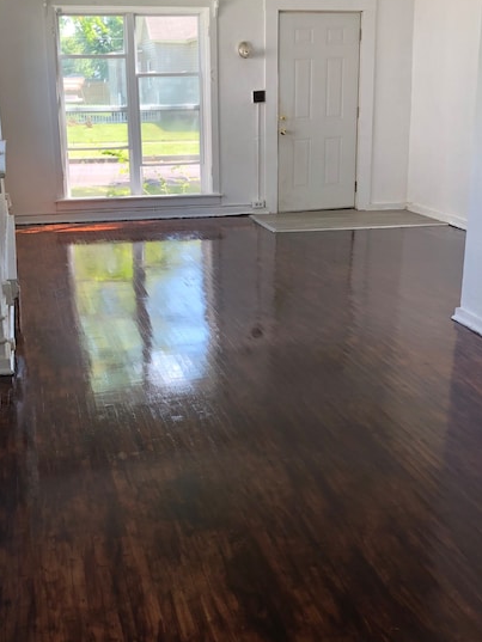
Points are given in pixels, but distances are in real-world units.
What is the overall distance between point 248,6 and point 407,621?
273 inches

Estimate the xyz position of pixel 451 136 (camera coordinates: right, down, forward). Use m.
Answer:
(2.06, -1.81, 7.63)

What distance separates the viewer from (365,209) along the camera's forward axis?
8515 millimetres

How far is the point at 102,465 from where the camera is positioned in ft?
9.36

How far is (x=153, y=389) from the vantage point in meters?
3.58

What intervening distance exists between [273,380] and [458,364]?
3.23 feet

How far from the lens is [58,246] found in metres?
6.76

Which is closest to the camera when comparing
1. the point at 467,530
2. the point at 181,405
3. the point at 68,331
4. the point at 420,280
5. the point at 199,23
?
the point at 467,530

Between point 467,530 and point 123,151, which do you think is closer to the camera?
point 467,530

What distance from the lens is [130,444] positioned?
3024 millimetres

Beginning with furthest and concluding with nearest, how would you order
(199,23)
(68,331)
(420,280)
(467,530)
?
(199,23) → (420,280) → (68,331) → (467,530)

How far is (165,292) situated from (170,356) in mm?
1322

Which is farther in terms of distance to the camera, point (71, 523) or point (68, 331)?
point (68, 331)

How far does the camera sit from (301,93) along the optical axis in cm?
812

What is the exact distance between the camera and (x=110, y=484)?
2716mm

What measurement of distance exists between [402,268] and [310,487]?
11.7ft

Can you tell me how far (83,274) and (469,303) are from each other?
282 centimetres

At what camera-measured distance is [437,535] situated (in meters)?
2.42

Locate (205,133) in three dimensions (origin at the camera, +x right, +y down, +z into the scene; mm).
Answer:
(-375, -1952, 7980)

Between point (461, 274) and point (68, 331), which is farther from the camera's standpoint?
point (461, 274)

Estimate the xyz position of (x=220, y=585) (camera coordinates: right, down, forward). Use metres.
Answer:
(-0.06, 0.74, 2.17)

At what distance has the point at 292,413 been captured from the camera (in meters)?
3.33

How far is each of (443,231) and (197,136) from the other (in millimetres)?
2684
